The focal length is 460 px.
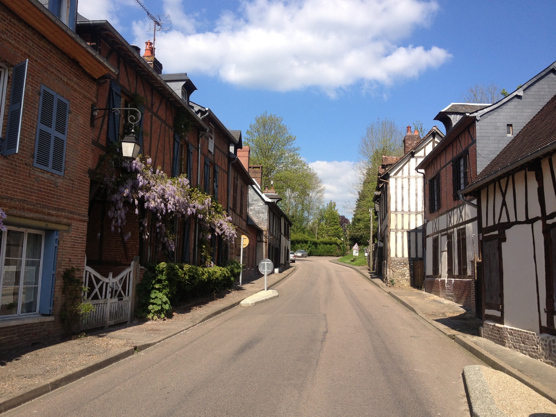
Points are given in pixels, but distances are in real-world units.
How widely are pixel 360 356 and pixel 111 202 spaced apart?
6.89m

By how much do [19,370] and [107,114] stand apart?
21.1ft

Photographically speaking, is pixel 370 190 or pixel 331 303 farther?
pixel 370 190

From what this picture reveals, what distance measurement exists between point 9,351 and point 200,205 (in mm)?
8498

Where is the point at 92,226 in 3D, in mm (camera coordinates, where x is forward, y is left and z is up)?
(13047, 5203, -502)

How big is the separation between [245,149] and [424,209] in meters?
13.0

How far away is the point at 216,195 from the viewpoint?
823 inches

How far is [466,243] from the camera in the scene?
54.2 feet

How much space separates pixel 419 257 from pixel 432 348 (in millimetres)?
17169

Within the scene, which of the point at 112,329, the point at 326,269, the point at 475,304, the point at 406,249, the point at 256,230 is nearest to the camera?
the point at 112,329

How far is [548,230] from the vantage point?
8.22 metres

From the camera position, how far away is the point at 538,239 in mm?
8641

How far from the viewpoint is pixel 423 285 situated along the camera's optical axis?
23.2 metres

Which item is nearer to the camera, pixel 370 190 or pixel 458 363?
pixel 458 363

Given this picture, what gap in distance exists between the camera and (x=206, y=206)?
16391 millimetres

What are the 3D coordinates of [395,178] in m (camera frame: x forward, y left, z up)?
(26.61, -6.73, 1.70)

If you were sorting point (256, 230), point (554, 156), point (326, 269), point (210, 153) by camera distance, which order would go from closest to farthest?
1. point (554, 156)
2. point (210, 153)
3. point (256, 230)
4. point (326, 269)

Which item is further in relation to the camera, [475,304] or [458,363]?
[475,304]

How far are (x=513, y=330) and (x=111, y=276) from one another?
8.59m

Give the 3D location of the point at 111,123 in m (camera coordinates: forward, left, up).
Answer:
(11.48, 4.12, 2.10)

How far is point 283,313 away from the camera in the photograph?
14.2m

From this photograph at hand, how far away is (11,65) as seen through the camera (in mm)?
7770

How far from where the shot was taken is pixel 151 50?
16938 mm
